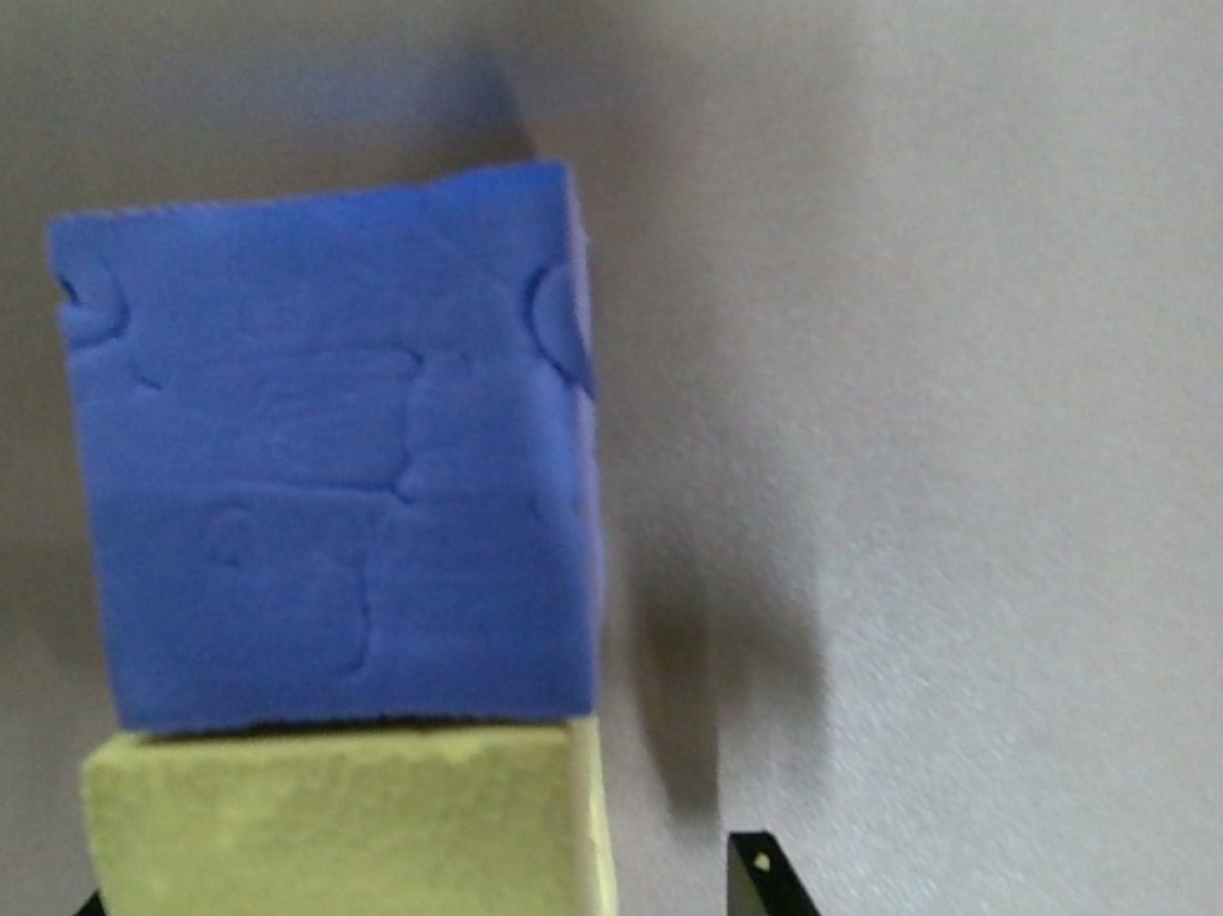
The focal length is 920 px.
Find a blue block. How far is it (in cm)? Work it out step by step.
Location: (334, 390)
Opposite edges: (311, 198), (370, 719)
Size in the image = √((370 - 311)² + (719 - 198)²) = 524 px
True size ≈ 5.9 cm
Depth = focal length · true size / size in the image = 920 · 5.9 / 524 = 10.4 cm
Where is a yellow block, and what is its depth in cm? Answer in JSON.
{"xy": [355, 900], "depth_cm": 10.7}
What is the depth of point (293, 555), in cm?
10.5
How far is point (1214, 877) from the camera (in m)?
0.154
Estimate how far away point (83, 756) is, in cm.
17.4
